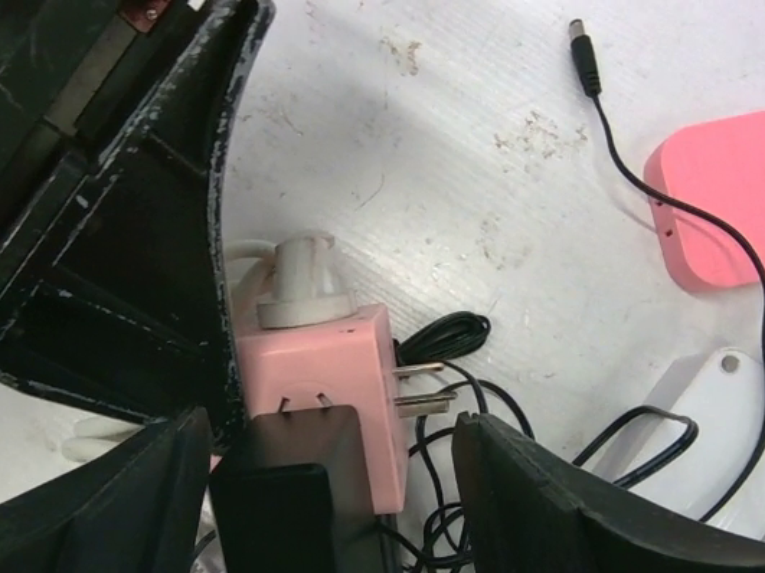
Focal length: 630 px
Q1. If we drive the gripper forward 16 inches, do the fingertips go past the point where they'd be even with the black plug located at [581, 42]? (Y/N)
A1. Y

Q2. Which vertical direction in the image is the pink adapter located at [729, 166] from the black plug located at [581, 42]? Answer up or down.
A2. down

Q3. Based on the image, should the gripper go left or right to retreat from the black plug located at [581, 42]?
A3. left

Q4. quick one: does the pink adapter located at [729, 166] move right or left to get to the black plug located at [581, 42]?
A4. left

